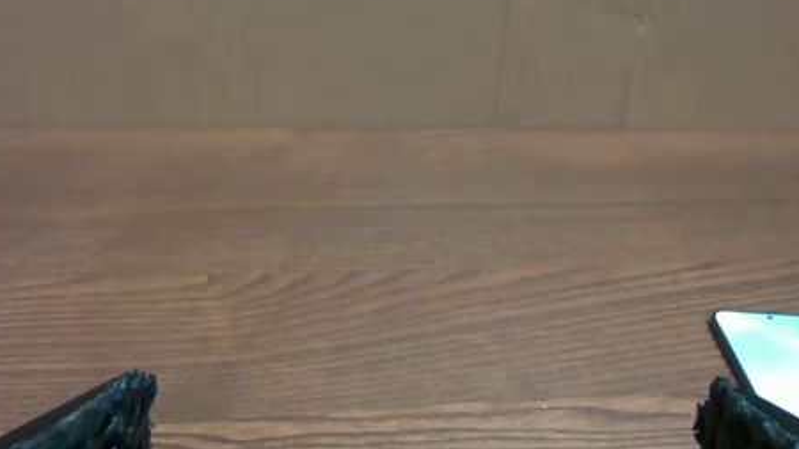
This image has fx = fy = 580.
Is the phone at <792, 359> found on the right side of the jaws from the camera's view?
A. No B. Yes
B
Along the approach vector, what's the offset from the TCP to the phone at <792, 359>?
A. 191 mm B. 293 mm C. 451 mm
A
